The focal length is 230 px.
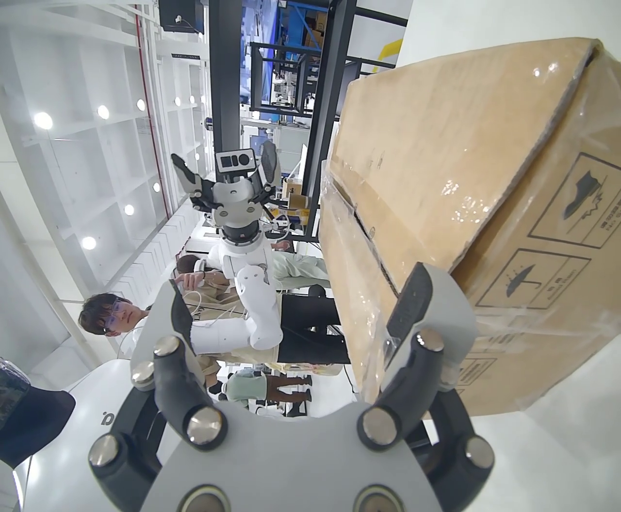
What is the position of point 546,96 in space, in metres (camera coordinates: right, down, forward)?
(0.081, -0.053, 0.070)

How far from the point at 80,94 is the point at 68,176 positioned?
113.0 cm

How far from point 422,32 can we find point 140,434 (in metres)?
0.644

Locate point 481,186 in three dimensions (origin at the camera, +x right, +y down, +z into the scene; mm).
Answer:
(75, -29, 96)

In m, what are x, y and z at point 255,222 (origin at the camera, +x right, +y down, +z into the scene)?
(-0.081, -0.048, 0.376)

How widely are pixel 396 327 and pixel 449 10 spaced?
0.526 m

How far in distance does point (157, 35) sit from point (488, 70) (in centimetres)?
580.9

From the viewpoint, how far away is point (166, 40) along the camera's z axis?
377.9cm

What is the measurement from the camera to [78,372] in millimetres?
2533

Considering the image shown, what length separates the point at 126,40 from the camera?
3.323 m

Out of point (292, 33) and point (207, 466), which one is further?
point (292, 33)

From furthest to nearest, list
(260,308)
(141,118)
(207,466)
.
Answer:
(141,118) > (260,308) > (207,466)

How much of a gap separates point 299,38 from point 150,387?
414.9cm

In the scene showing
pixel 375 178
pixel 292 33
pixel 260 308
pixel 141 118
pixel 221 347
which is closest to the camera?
pixel 375 178

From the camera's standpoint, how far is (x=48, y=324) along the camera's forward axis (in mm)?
2441

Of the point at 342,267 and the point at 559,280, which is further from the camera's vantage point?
the point at 342,267

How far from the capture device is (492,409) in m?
0.196

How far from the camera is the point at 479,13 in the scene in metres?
0.275

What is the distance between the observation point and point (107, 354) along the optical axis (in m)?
2.746

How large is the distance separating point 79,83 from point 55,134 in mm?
829

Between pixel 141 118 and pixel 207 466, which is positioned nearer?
pixel 207 466

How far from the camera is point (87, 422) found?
33.7cm

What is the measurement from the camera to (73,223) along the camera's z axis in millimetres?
2888
